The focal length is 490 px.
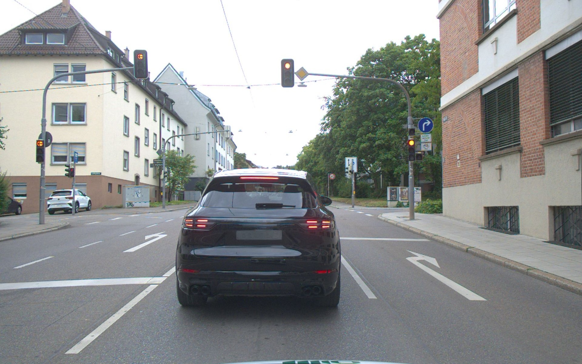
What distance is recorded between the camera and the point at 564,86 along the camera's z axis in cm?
1188

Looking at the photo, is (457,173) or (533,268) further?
(457,173)

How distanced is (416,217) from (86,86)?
2816 cm

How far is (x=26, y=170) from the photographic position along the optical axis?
36.6 m

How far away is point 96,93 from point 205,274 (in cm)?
3551

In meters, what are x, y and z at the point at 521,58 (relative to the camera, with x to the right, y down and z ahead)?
(6.14, -3.14, 13.33)

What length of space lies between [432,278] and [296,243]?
3.57 m

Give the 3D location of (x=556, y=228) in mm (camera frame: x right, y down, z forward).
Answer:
(6355, 1152, 11948)

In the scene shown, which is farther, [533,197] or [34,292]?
[533,197]

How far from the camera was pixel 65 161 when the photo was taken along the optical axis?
36948mm

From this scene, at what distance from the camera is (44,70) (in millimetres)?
37174

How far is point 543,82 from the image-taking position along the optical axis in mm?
12378

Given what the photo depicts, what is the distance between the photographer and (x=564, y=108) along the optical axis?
11.7 m

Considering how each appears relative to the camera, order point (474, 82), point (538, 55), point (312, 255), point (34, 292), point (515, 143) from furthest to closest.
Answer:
point (474, 82) → point (515, 143) → point (538, 55) → point (34, 292) → point (312, 255)

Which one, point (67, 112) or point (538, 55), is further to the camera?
point (67, 112)

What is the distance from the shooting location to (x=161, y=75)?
68.6 m

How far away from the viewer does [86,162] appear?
1448 inches

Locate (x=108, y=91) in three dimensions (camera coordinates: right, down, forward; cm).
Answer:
(-1456, -647, 3803)

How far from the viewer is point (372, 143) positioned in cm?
4240

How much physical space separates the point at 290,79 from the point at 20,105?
27.1 meters

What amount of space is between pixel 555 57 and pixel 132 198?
32.4 m

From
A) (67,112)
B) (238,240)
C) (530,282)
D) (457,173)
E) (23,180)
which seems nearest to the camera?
(238,240)

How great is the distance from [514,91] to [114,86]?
3371 cm
